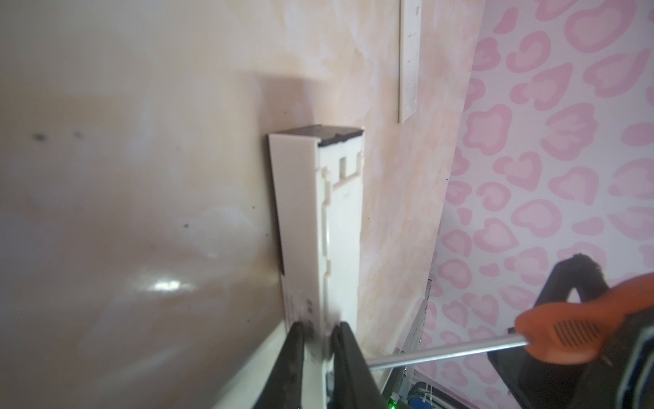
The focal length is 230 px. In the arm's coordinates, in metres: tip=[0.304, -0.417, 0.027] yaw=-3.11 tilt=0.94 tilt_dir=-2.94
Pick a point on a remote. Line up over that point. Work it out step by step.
Remote: at (318, 219)
Where the gripper would land: (316, 336)
Gap right in the image ≈ -0.005 m
Gap up in the image ≈ 0.052 m
Image right, in the arm's axes = (cos(yaw), sin(yaw)) = (cos(-3.11), sin(-3.11)) = (-1.000, -0.032)
Image up, in the arm's axes = (-sin(yaw), cos(yaw)) = (0.032, -1.000)
Move = gap right * image right + gap up * image up = -0.005 * (-1.000, -0.032) + 0.052 * (0.032, -1.000) = (0.007, -0.052) m
Goal = tip + move = (0.304, -0.417) + (0.007, -0.052) = (0.311, -0.469) m
Length of the move = sqrt(0.007^2 + (-0.052)^2) = 0.052 m
Already lined up (within 0.02 m)? 0.052 >= 0.02, so no
